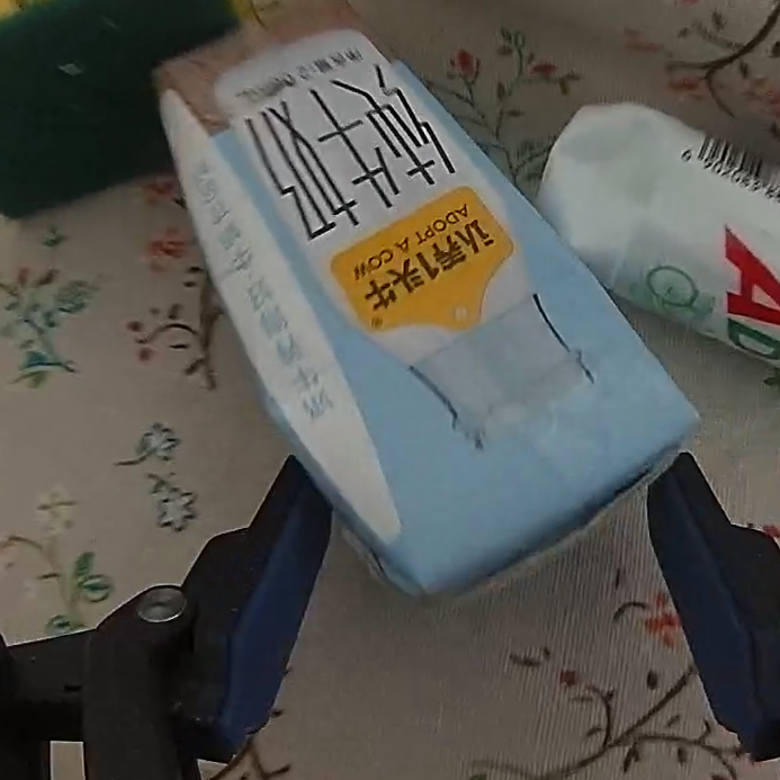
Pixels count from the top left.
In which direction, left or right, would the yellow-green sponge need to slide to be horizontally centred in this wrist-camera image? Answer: right
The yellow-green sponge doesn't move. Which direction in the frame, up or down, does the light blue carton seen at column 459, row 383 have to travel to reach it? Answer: up
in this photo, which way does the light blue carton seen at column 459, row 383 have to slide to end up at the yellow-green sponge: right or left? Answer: left
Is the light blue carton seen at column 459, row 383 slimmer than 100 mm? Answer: yes
